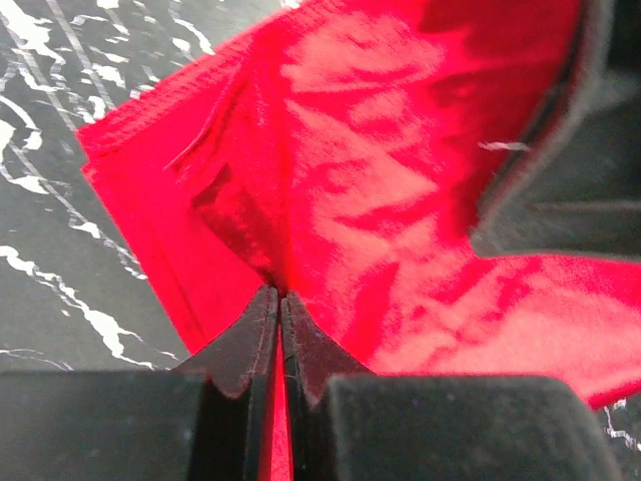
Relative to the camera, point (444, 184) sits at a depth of 208 mm.
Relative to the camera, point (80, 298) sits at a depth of 208 mm.
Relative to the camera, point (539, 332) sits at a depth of 226 mm.
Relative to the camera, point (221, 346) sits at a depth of 91 mm.
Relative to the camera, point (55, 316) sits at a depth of 210 mm.
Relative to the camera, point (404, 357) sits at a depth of 223 mm.
